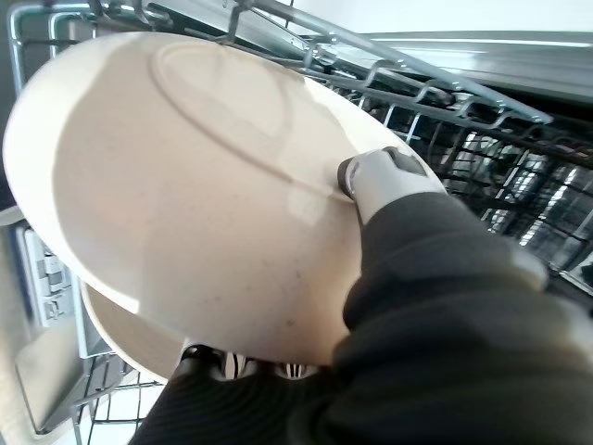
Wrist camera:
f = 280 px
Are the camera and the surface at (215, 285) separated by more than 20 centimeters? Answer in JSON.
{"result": false}
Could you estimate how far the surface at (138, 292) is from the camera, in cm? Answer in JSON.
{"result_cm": 8.0}
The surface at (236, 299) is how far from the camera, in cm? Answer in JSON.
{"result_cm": 8.4}
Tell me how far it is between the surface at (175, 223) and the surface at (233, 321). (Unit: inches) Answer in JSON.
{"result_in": 1.3}
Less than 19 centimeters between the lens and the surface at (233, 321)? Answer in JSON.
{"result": true}
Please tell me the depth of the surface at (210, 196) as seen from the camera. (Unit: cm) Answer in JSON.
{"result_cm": 8.5}
